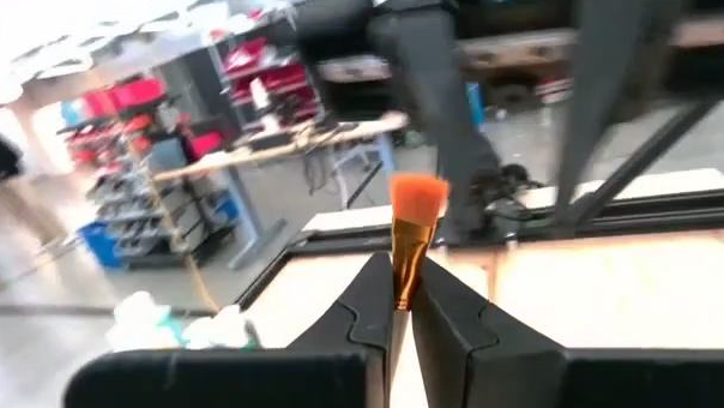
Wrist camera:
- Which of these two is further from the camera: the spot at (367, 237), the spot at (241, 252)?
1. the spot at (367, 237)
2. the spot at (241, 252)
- 2. the spot at (241, 252)
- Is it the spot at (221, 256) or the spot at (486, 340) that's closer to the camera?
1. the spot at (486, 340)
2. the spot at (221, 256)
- 1. the spot at (486, 340)
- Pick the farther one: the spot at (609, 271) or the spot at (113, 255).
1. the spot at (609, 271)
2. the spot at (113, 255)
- 2. the spot at (113, 255)
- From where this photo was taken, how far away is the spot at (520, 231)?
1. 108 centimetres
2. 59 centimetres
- 2. 59 centimetres
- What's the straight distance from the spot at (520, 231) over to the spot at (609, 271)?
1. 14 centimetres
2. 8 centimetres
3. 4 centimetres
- 1. 14 centimetres
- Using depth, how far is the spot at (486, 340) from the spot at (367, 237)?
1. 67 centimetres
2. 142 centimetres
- 1. 67 centimetres
